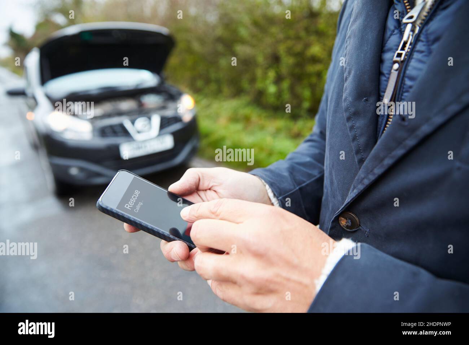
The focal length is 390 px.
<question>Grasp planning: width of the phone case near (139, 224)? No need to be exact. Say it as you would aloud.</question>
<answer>Six centimetres.</answer>
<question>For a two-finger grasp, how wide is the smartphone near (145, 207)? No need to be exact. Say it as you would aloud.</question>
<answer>Six centimetres.</answer>
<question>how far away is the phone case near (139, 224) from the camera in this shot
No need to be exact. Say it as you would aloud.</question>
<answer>Forty-five centimetres.</answer>
